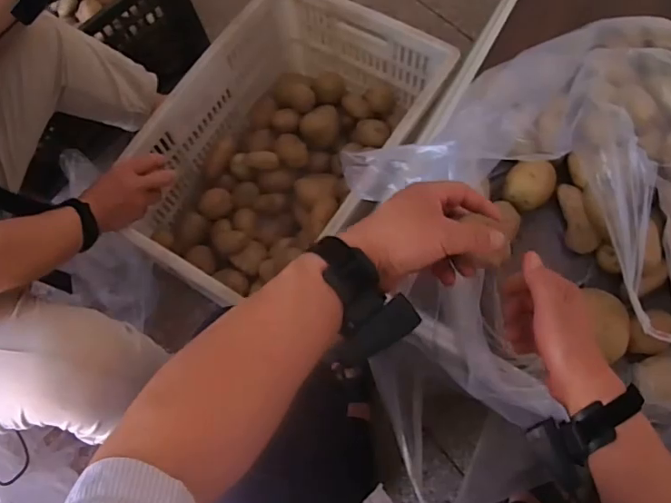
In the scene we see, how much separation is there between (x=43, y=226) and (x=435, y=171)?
0.418 m

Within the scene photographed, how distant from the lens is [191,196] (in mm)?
929

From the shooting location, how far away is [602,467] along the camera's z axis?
1.309 feet

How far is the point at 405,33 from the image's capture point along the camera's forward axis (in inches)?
31.00

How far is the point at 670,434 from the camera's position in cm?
55.7

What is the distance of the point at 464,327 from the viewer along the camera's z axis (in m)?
0.587

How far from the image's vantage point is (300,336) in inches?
14.58

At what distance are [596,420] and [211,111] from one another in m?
0.711

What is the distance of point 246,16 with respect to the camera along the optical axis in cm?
80.7

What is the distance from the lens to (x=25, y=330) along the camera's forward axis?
0.465 metres

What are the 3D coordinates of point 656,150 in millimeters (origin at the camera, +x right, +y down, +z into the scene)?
(397, -144, 609)

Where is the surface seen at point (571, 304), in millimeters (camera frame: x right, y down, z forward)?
(206, 38, 457)

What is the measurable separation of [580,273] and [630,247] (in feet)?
0.357

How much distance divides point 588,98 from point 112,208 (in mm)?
577

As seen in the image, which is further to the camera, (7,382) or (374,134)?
(374,134)

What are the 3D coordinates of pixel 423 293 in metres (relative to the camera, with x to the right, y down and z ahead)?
(0.100, 0.046, 0.633)

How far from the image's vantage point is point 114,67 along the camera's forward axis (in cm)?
79.8

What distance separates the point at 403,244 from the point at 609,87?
16.41 inches

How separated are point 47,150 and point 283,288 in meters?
0.760
